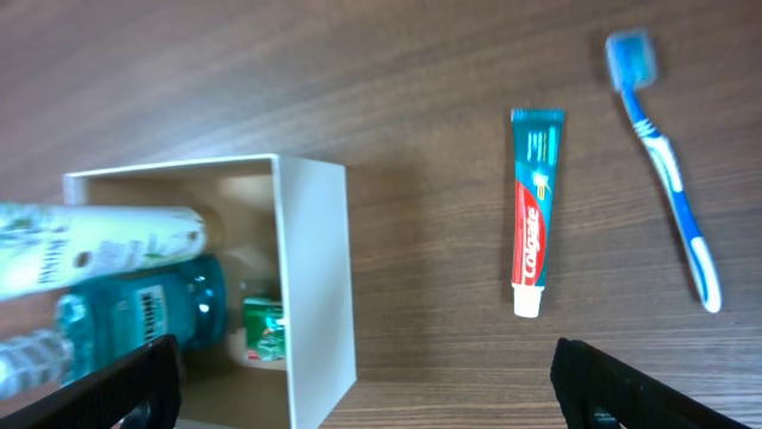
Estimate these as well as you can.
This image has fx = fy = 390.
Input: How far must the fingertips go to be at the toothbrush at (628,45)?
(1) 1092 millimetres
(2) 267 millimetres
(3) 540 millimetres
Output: (2) 267 millimetres
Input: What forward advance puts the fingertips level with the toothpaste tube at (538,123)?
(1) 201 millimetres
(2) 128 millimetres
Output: (1) 201 millimetres
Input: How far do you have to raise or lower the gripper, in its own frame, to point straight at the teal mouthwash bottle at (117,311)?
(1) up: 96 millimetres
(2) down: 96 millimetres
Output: (2) down: 96 millimetres
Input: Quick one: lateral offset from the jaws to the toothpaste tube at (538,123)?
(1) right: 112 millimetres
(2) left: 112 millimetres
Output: (1) right: 112 millimetres
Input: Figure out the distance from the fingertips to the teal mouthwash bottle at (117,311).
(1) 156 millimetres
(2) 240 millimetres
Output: (2) 240 millimetres
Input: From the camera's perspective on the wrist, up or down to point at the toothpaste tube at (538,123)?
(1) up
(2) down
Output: (1) up
